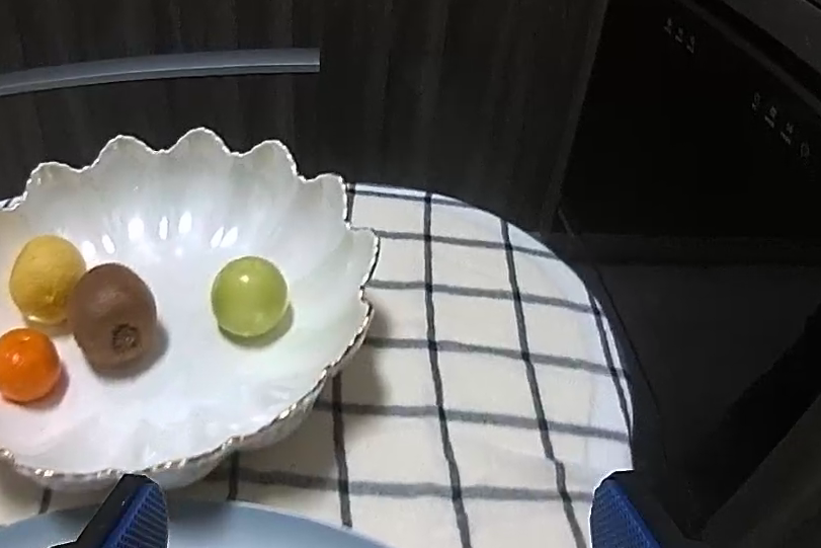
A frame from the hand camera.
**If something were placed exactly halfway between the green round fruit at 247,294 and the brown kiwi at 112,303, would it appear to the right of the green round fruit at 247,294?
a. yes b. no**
b

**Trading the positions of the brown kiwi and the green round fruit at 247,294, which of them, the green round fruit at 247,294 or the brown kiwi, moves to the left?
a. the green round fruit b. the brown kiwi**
a

